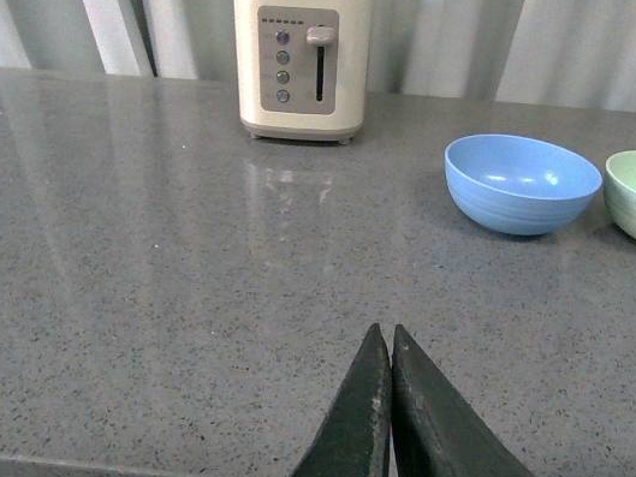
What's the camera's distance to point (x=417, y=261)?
379 mm.
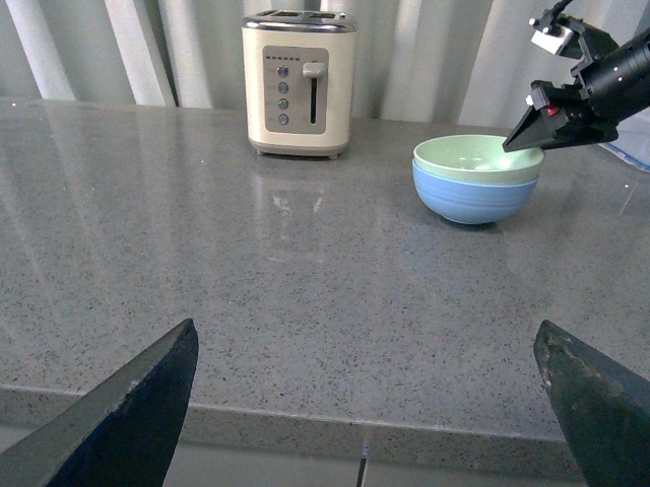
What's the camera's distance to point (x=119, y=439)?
68 mm.
